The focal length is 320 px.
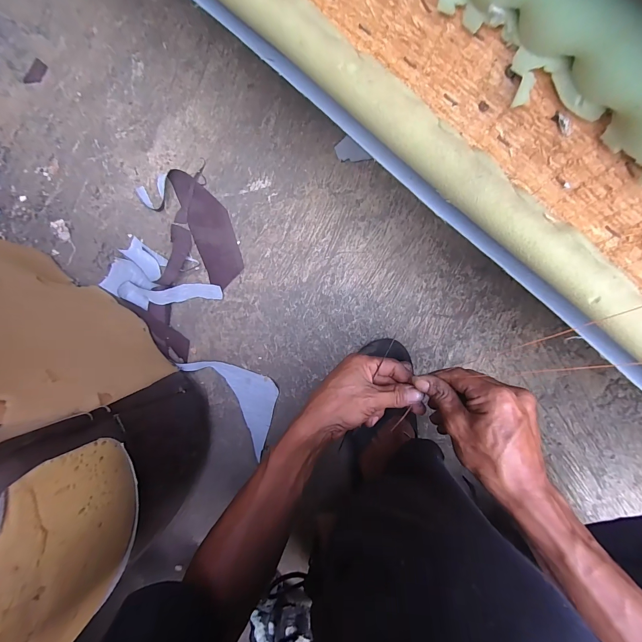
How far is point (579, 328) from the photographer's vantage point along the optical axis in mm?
254

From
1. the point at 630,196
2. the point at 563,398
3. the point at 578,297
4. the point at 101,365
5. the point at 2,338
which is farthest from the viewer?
the point at 563,398

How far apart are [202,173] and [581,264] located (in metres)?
0.553

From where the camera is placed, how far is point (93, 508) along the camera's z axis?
294 mm

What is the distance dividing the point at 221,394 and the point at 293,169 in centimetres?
41.0

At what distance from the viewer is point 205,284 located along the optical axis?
557 millimetres

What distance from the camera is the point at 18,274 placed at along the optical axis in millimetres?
447

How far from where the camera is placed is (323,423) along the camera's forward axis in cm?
32.2

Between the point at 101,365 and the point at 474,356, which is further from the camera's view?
the point at 474,356

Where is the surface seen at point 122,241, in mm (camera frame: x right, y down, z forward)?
(-365, -147, 579)

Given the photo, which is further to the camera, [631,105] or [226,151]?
[226,151]

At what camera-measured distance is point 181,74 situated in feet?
1.785

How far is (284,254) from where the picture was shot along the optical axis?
0.538 metres

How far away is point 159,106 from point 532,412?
71.0 cm

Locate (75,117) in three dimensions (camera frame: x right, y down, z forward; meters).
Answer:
(-0.448, -0.370, 0.574)

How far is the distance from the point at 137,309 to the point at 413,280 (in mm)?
482

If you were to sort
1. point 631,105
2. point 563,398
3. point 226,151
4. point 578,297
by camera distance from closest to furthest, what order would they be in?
1. point 631,105
2. point 578,297
3. point 563,398
4. point 226,151

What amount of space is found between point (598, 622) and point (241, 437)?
49.4 centimetres

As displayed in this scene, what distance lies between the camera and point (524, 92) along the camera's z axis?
0.178 metres

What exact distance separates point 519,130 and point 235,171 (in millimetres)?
457

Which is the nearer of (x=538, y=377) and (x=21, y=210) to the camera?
(x=538, y=377)

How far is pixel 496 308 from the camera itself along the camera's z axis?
49.6cm

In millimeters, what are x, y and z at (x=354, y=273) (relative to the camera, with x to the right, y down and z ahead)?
(56, -79, 524)
